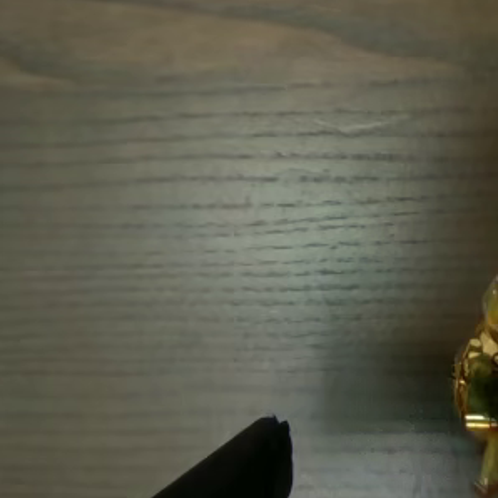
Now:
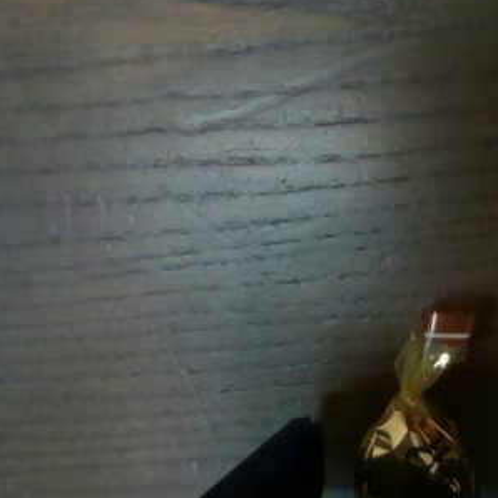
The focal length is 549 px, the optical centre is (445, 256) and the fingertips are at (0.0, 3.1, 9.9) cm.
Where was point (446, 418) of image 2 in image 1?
out of view
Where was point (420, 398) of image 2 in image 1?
out of view
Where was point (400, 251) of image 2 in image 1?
[487, 225]
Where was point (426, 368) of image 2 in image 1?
out of view
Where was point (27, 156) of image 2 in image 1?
[236, 145]
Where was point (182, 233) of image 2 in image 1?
[336, 203]
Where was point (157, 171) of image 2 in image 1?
[324, 160]
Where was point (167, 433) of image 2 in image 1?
[308, 348]
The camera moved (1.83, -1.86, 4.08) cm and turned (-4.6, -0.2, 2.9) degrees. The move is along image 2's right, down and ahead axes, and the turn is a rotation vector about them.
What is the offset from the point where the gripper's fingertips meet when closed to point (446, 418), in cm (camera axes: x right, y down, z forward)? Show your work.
In image 1: out of view, so can't triangulate
Depth by eye ≈ 8.8 cm
Right of the camera = (x − centre x) × depth ÷ focal length = (446 − 445) × 8.8 ÷ 549 = 0.0 cm
Down from the camera = (y − centre y) × depth ÷ focal length = (418 − 256) × 8.8 ÷ 549 = 2.6 cm
From the fingertips = (right, down, depth) − fingertips = (0.0, 2.6, 8.8) − (0.0, 3.1, 9.9) = (0.0, -0.5, -1.1) cm
Between the fingers? yes
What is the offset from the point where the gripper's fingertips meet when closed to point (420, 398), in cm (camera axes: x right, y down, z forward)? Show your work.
In image 1: out of view, so can't triangulate
Depth by eye ≈ 8.9 cm
Right of the camera = (x − centre x) × depth ÷ focal length = (420 − 445) × 8.9 ÷ 549 = -0.4 cm
Down from the camera = (y − centre y) × depth ÷ focal length = (398 − 256) × 8.9 ÷ 549 = 2.3 cm
From the fingertips = (right, down, depth) − fingertips = (-0.4, 2.3, 8.9) − (0.0, 3.1, 9.9) = (-0.4, -0.8, -1.0) cm
Between the fingers? maybe
